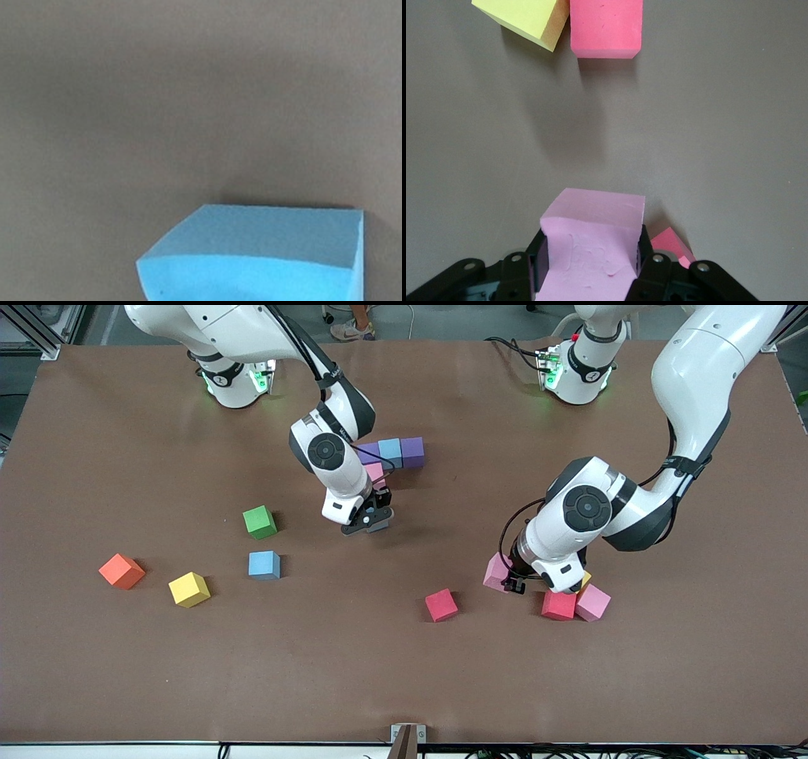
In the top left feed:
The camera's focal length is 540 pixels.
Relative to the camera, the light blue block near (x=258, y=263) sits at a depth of 13.2 cm.
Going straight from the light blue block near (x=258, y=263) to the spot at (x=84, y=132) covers 10.9 cm.
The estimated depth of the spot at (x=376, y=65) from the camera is 18.0 cm.
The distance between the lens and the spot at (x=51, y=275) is 23.2 cm.
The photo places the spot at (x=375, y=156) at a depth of 18.5 cm.
